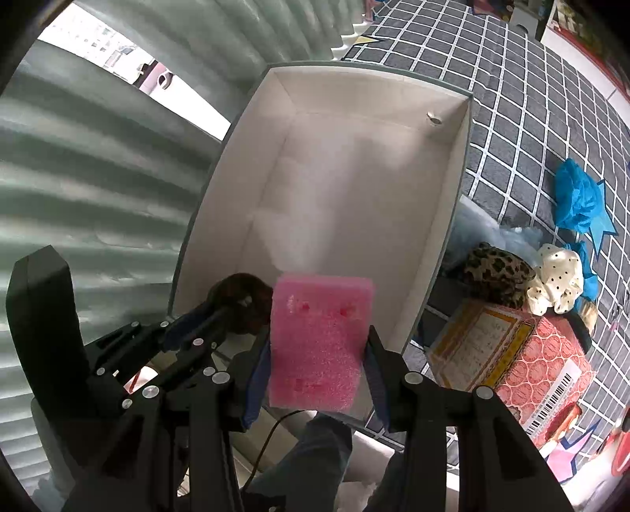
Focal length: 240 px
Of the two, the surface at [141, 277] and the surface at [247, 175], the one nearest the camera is the surface at [247, 175].
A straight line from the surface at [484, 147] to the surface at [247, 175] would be 27.6 centimeters long.
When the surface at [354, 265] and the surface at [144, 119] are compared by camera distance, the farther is the surface at [144, 119].
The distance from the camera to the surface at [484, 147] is 20.9 centimeters.
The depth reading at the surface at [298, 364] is 10.6 centimeters.
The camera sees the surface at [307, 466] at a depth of 30.3 centimeters.
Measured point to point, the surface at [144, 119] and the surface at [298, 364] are 70.1 centimeters apart.
